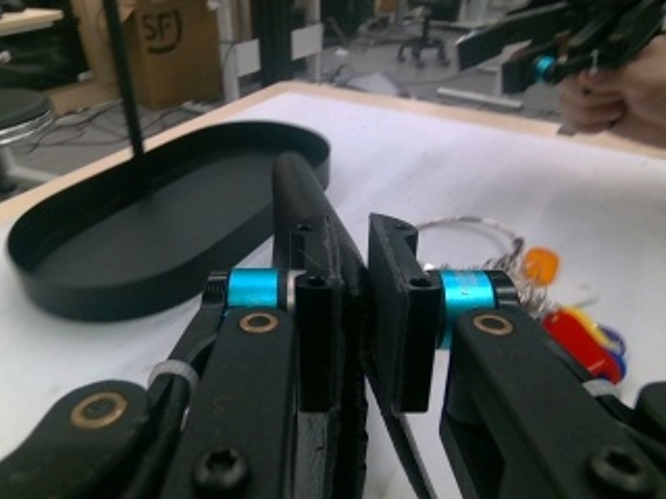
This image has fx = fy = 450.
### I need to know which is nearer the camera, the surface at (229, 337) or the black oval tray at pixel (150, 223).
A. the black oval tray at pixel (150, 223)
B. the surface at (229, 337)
B

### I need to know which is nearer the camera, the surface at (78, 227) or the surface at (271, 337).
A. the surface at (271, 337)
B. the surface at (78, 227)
A

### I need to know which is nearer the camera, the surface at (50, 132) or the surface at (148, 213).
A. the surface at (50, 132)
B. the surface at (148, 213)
B

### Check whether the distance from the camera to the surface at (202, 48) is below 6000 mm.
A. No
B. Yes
B

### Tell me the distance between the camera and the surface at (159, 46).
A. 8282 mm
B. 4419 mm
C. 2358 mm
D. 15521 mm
C

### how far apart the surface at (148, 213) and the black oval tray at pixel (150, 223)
16 mm

